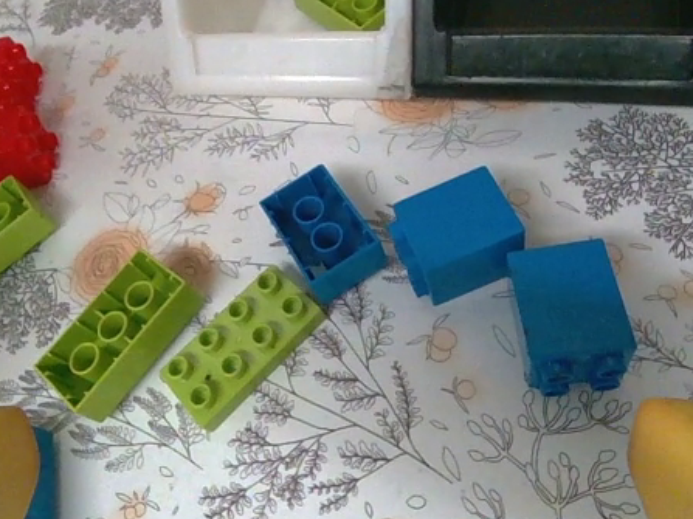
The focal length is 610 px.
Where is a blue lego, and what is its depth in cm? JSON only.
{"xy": [337, 250], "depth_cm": 23.8}
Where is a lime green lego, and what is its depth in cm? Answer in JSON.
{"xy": [253, 335], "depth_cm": 23.5}
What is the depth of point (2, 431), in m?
0.09
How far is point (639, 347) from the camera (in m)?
0.21
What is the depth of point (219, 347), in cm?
24.0
